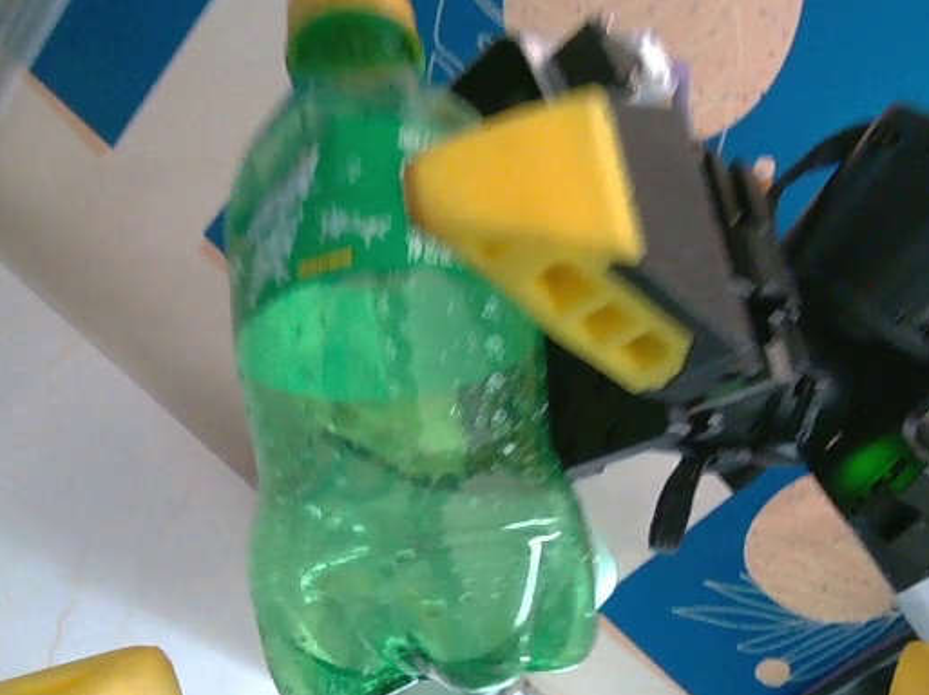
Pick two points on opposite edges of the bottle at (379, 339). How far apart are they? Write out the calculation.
Actual size ≈ 5.3 cm
Edges: (238, 365), (520, 314)
Size in pixels = sqrt((520 - 238)^2 + (365 - 314)^2) = 287 px
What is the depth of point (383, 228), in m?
0.122
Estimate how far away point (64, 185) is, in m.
0.682
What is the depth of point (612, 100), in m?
0.128
